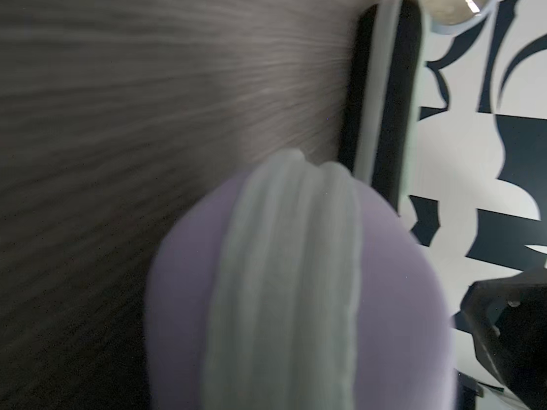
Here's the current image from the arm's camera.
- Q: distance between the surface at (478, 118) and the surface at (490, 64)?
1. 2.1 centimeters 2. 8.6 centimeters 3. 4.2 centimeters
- 2. 8.6 centimeters
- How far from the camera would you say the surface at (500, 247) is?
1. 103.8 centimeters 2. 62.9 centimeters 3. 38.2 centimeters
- 2. 62.9 centimeters
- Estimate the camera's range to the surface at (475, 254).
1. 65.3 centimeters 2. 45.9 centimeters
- 1. 65.3 centimeters
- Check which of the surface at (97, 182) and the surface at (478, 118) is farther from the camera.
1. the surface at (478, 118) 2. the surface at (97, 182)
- 1. the surface at (478, 118)
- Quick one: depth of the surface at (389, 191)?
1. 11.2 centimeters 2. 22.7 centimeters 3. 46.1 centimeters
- 2. 22.7 centimeters
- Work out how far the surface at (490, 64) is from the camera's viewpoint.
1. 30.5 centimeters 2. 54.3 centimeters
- 2. 54.3 centimeters
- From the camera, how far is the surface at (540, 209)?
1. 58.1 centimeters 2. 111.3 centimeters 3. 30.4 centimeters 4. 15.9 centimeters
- 1. 58.1 centimeters
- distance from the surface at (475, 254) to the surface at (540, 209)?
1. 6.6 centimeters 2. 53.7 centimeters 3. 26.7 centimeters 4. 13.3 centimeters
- 4. 13.3 centimeters
